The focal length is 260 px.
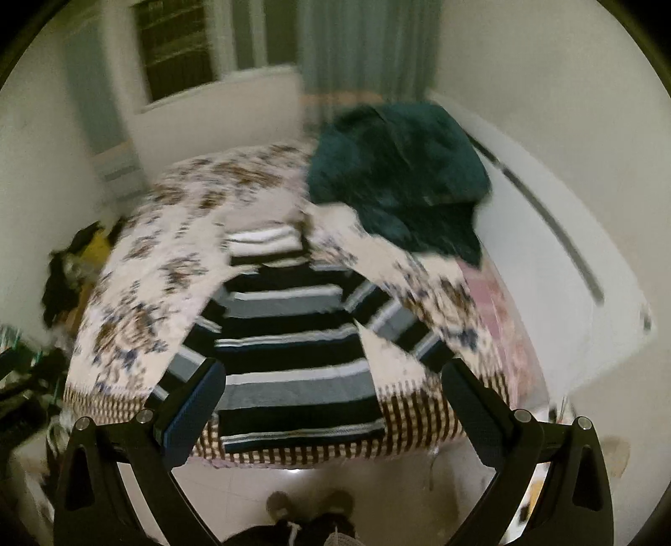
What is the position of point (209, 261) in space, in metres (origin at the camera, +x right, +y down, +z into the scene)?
(-0.527, -0.082, 0.999)

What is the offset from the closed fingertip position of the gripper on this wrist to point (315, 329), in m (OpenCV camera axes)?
(-0.063, 0.119, 0.699)

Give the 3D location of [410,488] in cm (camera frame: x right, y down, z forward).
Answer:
(34.2, 93.3, 85.4)

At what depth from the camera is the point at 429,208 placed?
1067 millimetres

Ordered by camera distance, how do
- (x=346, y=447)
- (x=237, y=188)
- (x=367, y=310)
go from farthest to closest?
(x=237, y=188) → (x=367, y=310) → (x=346, y=447)

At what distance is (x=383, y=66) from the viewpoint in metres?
1.347

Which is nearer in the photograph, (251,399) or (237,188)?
(251,399)

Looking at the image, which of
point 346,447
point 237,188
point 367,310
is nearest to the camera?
point 346,447

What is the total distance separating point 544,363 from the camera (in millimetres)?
694

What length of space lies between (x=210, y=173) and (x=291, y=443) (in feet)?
5.081

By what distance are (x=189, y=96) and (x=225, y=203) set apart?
1227 mm

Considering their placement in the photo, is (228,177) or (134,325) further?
(228,177)

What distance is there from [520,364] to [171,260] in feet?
4.938

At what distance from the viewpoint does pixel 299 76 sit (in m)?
1.456

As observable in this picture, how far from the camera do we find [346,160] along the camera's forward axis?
3.748 ft

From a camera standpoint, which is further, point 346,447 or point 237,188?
point 237,188

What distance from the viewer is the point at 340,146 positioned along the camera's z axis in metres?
1.183

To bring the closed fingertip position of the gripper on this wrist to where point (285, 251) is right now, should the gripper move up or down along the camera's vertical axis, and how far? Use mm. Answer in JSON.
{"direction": "up", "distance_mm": 147}

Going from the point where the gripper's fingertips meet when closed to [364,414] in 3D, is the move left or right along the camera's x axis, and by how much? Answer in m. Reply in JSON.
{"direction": "right", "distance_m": 0.082}

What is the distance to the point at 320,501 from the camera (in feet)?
2.726

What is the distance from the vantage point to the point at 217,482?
84.7 centimetres

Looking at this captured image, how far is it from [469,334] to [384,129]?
1.002 metres

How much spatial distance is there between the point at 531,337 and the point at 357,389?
703 mm

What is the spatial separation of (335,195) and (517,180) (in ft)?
2.706

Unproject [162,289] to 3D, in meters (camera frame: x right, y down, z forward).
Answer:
(-0.715, 0.036, 0.908)

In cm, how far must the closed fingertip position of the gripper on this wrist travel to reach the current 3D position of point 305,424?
63.8

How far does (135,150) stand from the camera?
1.673m
